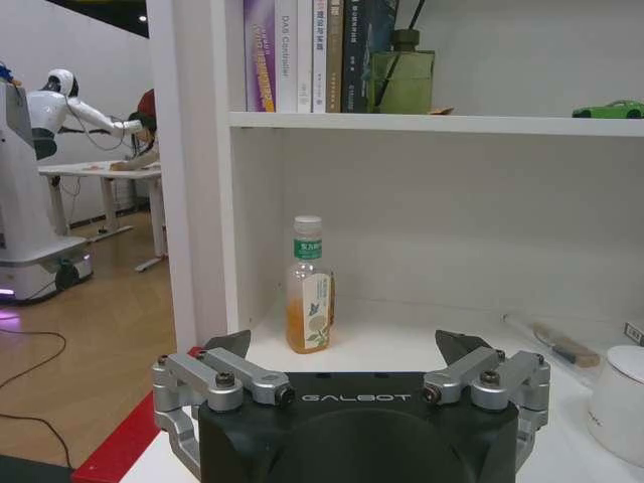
**Is the gap between the camera and pixel x=555, y=469 smaller than 30 inches?**
yes

**When you look at this picture and think about how far things are from the camera, which would you say is nearer, the bottle at x=309, y=285 or pixel x=407, y=257?**
bottle at x=309, y=285

**i need the depth for pixel x=6, y=292
Use inches. Leave out the unit.**
94.3

**In this photo, does pixel x=38, y=416 lie less than 140 inches from the point the shot was taken from?**
yes

